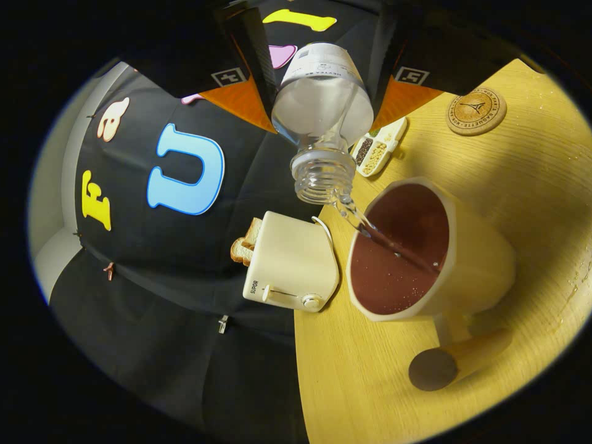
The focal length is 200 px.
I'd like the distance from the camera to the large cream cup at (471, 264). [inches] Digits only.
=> 2.0
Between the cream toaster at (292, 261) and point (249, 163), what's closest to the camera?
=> cream toaster at (292, 261)
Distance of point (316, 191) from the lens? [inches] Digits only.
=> 3.9
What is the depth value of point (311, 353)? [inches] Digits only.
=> 13.8
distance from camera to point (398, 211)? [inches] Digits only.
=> 4.3
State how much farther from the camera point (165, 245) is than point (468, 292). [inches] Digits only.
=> 25.5
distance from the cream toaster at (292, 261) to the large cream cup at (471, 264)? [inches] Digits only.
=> 11.1
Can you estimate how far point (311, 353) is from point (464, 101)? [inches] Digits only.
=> 22.7
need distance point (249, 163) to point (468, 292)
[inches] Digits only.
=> 23.5
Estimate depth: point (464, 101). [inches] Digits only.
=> 5.5
